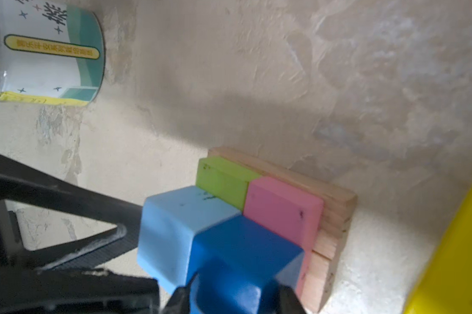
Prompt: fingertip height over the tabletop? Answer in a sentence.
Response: I'd estimate 0.057 meters.

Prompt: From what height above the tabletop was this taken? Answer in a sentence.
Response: It's 0.128 meters up.

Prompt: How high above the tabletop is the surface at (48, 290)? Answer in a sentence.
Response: It's 0.099 meters up.

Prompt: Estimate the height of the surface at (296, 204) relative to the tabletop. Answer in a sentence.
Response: Its height is 0.030 meters.

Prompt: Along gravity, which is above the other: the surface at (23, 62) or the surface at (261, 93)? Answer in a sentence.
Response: The surface at (23, 62) is higher.

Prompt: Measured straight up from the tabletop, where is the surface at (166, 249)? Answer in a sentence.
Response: It's 0.059 meters up.

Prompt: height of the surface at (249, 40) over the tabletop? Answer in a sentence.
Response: It's 0.000 meters up.

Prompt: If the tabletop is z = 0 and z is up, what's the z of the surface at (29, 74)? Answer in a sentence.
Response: Its height is 0.054 meters.

